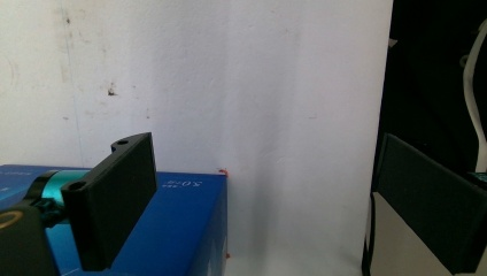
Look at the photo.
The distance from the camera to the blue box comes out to 6.3 inches.
